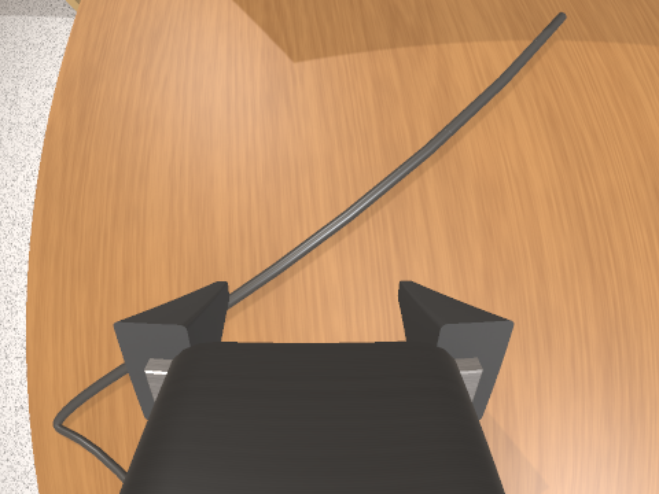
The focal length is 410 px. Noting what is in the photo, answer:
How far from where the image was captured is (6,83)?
1.216 meters

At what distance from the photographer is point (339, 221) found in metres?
0.202

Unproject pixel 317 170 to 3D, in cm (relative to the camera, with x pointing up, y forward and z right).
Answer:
(4.1, 21.7, -0.6)

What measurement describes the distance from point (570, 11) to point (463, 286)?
21.2 centimetres

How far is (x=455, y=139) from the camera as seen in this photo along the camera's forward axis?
0.211 metres

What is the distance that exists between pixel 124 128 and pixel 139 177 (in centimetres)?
4.3

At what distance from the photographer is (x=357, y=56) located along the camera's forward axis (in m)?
0.230

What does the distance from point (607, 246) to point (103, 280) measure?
0.947 ft

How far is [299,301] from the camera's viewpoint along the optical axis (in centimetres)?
20.3

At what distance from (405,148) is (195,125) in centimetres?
12.6

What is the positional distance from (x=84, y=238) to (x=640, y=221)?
13.20 inches

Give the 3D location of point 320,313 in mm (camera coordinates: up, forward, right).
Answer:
(-33, 200, -4)

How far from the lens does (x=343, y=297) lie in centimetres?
20.0

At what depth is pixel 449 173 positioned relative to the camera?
207 millimetres

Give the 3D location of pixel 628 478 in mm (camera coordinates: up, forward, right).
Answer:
(-124, 158, 166)

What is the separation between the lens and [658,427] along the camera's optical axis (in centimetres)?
16.1

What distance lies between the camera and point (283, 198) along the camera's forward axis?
0.216 meters
